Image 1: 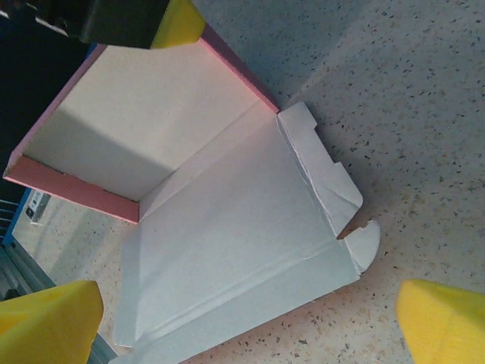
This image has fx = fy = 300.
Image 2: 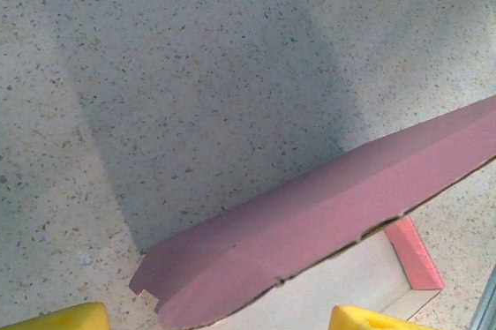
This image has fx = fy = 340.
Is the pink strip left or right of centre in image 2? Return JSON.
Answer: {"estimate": "right"}
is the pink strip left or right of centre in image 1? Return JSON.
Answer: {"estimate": "left"}
